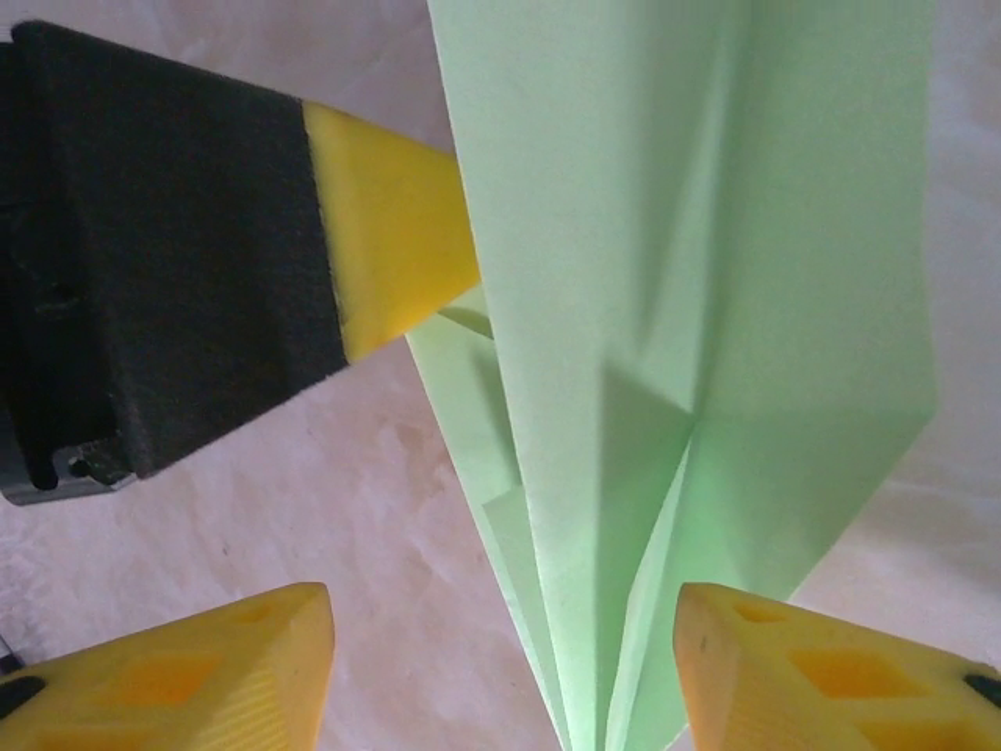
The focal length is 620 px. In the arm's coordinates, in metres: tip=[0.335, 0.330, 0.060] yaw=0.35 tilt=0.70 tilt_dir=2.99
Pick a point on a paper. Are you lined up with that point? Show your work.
Paper: pixel (693, 176)
Where the gripper would land if lowered vertically: (610, 540)
Offset right in the image ≈ 0.011 m
Offset up in the image ≈ 0.070 m
Image right, in the arm's axes = (cos(yaw), sin(yaw)) = (cos(0.35), sin(0.35)) = (0.939, 0.343)
Image up, in the arm's axes = (-sin(yaw), cos(yaw)) = (-0.343, 0.939)
Move = offset right × image right + offset up × image up = 0.011 × (0.939, 0.343) + 0.070 × (-0.343, 0.939) = (-0.014, 0.070) m
New position = tip + move = (0.335, 0.330) + (-0.014, 0.070) = (0.321, 0.400) m
Length of the move = √((-0.014)² + 0.070²) = 0.071 m
Lined up (within 0.02 m)? 0.071 ≥ 0.02, so no
